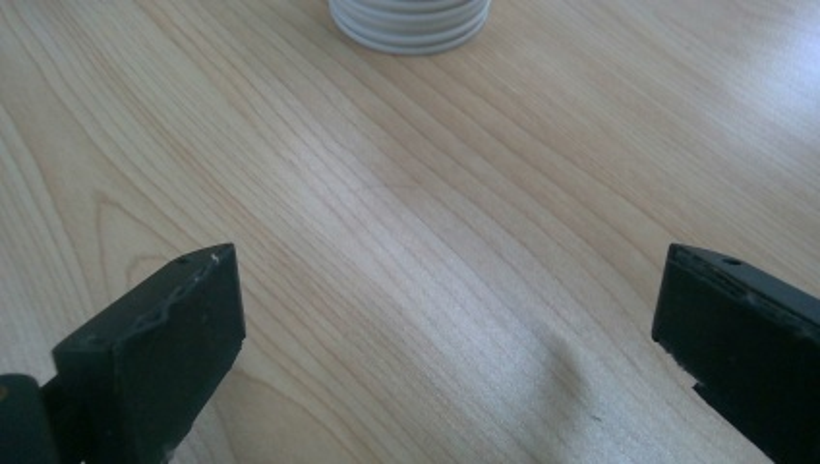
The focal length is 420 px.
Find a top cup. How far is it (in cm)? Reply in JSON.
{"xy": [397, 26], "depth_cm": 16.6}
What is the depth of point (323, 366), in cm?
11.8
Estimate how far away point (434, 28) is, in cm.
16.8
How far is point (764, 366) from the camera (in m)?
0.066
